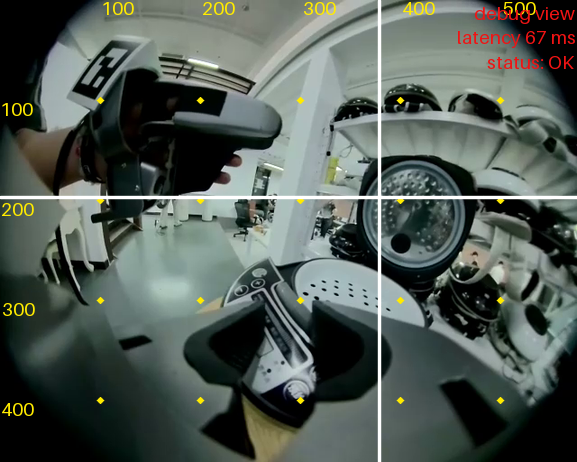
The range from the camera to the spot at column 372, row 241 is 30.9 centimeters.
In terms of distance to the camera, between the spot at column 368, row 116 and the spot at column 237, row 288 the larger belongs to the spot at column 368, row 116.
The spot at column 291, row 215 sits 87.2 centimeters from the camera.
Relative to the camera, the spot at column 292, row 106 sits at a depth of 176.5 centimeters.
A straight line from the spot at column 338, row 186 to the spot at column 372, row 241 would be 48.9 centimeters long.
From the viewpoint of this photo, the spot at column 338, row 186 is 70.4 centimeters away.
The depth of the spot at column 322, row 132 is 76.4 centimeters.
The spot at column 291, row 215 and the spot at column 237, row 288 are 75.6 centimeters apart.
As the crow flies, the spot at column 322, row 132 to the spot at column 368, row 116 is 31.6 centimeters.
